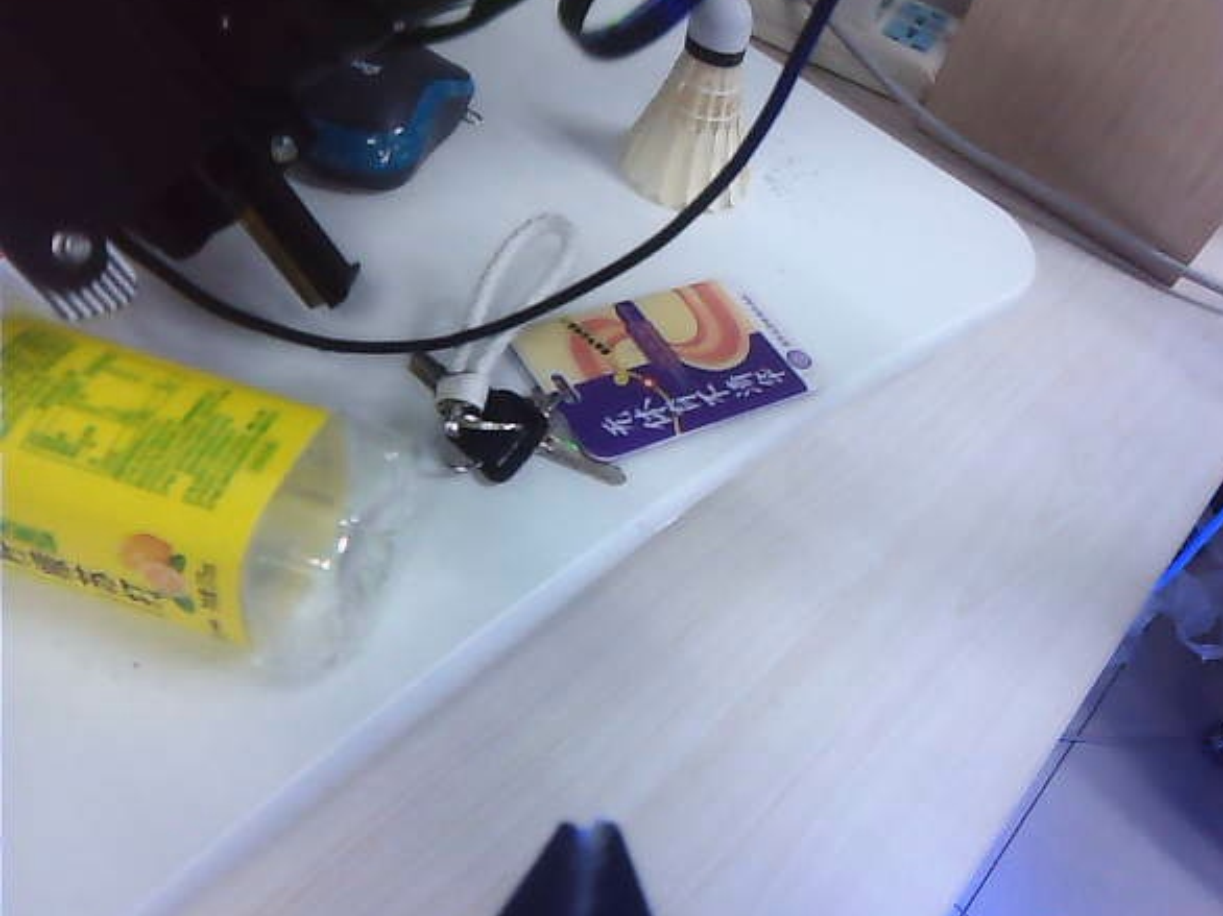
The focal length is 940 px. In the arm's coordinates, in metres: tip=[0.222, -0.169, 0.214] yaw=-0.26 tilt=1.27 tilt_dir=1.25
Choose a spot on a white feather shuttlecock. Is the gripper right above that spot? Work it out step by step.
White feather shuttlecock: at (689, 130)
Going straight down, the gripper lands: below the picture
Error right in the picture ≈ 0.026 m
Error up in the picture ≈ 0.347 m
Picture right, in the arm's axes = (cos(yaw), sin(yaw)) = (cos(-0.26), sin(-0.26)) = (0.966, -0.257)
Picture up, in the arm's axes = (-sin(yaw), cos(yaw)) = (0.257, 0.966)
Move = error right · picture right + error up · picture up = 0.026 · (0.966, -0.257) + 0.347 · (0.257, 0.966) = (0.114, 0.329) m
Target = tip + move = (0.222, -0.169) + (0.114, 0.329) = (0.336, 0.160) m
Length of the move = √(0.114² + 0.329²) = 0.348 m
Lined up (within 0.02 m)? 0.348 ≥ 0.02, so no
